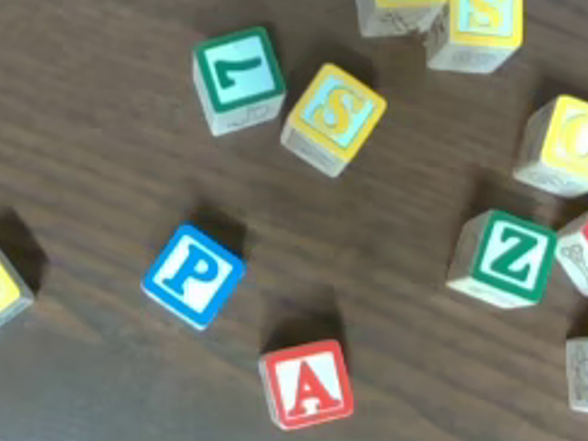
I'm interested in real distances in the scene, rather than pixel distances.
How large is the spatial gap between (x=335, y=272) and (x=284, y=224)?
30 millimetres

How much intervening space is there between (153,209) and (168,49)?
0.070 metres

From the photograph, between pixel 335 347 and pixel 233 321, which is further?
pixel 233 321

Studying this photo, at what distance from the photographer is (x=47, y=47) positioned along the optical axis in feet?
1.110

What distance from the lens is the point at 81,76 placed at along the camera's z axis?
1.109ft

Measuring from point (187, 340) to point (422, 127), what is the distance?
138 millimetres

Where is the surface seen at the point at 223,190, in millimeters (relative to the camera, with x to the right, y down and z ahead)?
(-31, -12, 337)

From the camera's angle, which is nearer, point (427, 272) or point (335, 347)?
point (335, 347)

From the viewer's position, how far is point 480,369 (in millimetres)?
338

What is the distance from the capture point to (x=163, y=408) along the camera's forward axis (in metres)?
0.318

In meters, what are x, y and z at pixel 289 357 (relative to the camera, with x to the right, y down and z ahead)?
(-0.002, 0.052, 0.299)

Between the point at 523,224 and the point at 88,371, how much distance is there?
0.185 metres

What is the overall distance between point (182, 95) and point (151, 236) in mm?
63

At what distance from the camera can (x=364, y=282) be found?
338 mm

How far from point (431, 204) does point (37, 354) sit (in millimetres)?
179

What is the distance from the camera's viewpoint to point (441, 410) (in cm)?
33.3

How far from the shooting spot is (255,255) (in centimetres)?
33.4

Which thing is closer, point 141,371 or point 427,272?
point 141,371

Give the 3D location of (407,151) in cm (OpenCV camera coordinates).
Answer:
(4.8, -2.9, 35.1)

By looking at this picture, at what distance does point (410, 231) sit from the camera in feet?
1.132

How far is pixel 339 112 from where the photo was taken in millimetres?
318
